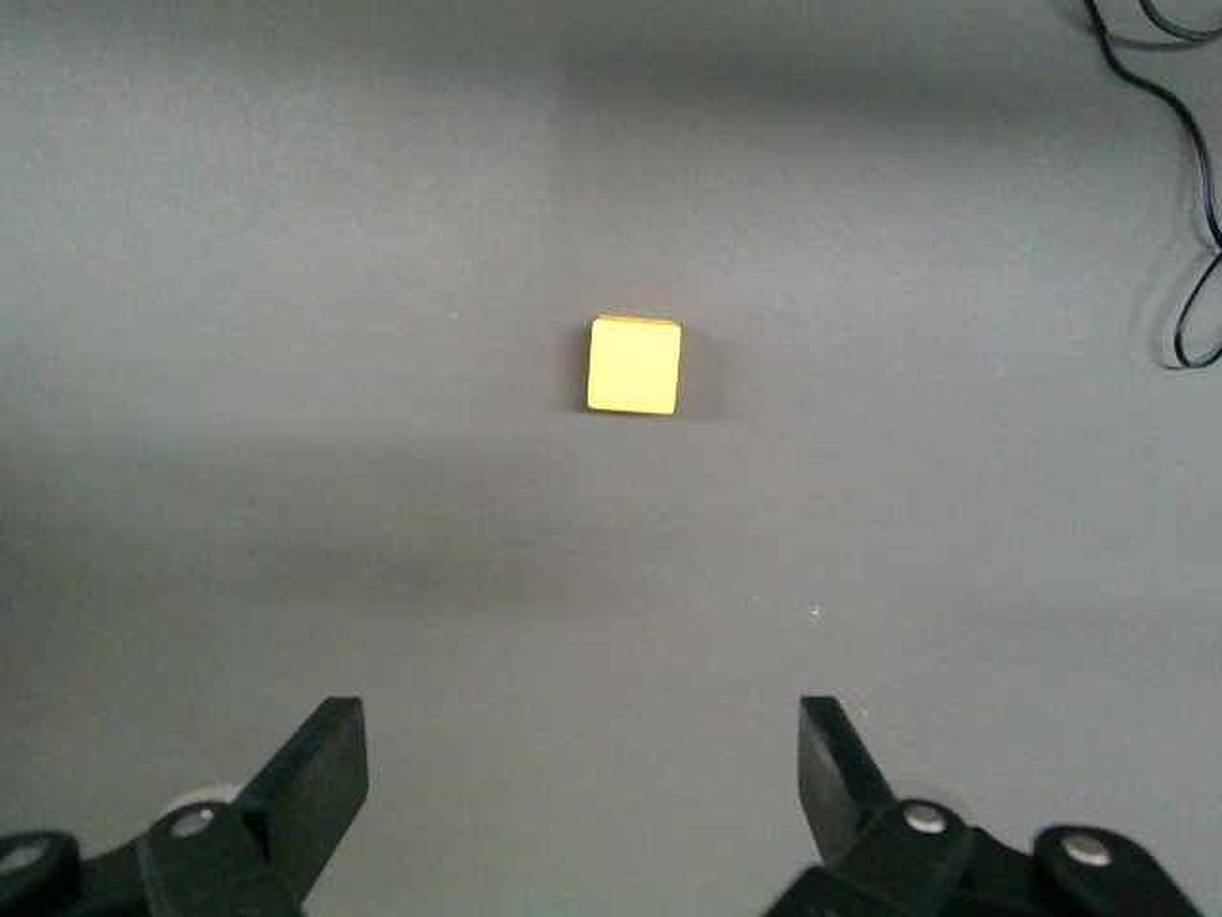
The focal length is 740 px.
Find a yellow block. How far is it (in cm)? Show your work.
Location: (634, 352)
Endpoints: (630, 412), (638, 317)
Apparent size = sqrt((638 - 630)**2 + (412 - 317)**2) = 95 px
Physical size ~ 5.5 cm
Distance = focal length * physical size / apparent size = 740 * 5.5 / 95 = 42.8 cm
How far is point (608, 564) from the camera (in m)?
0.502
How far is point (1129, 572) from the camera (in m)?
0.497
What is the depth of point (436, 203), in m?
0.451
